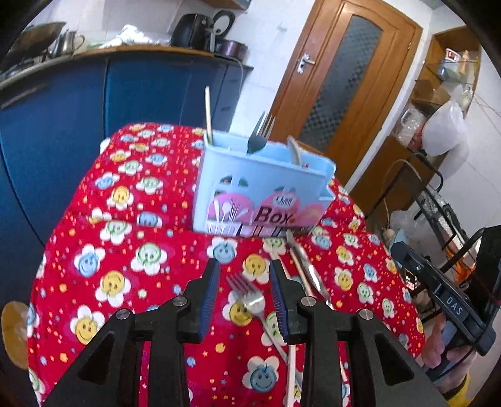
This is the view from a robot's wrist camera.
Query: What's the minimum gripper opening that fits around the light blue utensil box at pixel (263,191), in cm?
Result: about 12.8 centimetres
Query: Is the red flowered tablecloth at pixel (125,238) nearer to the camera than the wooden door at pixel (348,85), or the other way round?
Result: the red flowered tablecloth
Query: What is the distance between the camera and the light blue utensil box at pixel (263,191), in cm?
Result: about 21.1 centimetres
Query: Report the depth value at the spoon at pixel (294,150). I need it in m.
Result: about 0.233 metres
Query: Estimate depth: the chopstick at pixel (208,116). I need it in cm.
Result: about 19.7 centimetres
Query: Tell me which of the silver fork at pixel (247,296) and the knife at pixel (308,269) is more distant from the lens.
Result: the knife
